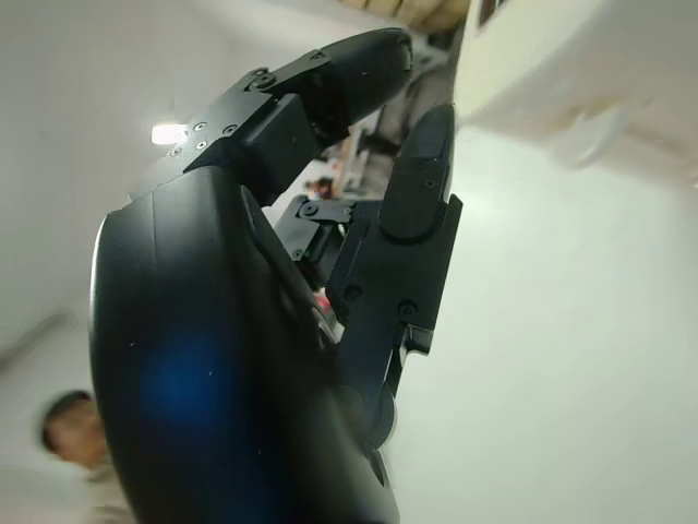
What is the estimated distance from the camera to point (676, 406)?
190 mm

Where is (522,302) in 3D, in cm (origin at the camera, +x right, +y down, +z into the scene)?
(19.4, 5.3, 34.5)

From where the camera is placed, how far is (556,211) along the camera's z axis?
0.322m

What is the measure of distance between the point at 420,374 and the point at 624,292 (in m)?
0.396

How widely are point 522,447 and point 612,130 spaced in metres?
0.304

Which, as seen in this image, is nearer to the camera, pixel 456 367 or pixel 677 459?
pixel 677 459

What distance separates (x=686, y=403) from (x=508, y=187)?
28.9cm

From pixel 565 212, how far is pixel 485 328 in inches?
6.55

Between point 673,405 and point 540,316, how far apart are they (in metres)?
0.129

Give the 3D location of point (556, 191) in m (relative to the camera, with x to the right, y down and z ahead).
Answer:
(0.219, -0.063, 0.328)

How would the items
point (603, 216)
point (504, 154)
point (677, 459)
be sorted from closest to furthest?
point (677, 459), point (603, 216), point (504, 154)

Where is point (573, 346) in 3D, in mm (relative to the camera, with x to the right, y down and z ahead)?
(196, 78, 272)

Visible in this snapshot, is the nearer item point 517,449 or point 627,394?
point 627,394

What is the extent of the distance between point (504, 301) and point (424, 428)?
0.277 meters

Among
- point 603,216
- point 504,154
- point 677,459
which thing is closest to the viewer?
point 677,459

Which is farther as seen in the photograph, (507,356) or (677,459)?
(507,356)

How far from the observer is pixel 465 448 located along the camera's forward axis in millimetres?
400

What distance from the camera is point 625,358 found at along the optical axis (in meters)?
0.227

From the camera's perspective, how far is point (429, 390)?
0.532 m

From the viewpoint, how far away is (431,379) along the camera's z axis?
1.752 feet

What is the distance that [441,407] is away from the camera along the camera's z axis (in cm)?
48.0

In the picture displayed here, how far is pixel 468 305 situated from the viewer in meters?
0.460

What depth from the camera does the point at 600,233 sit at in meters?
0.268
